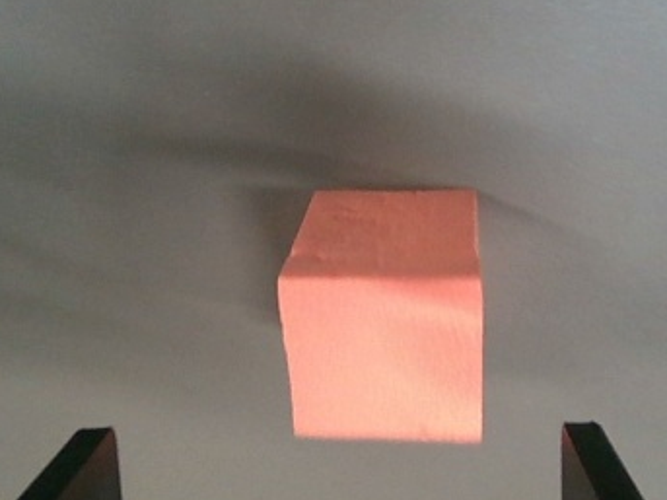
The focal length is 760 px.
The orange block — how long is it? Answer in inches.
3.2 inches
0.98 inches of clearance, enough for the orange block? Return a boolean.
false
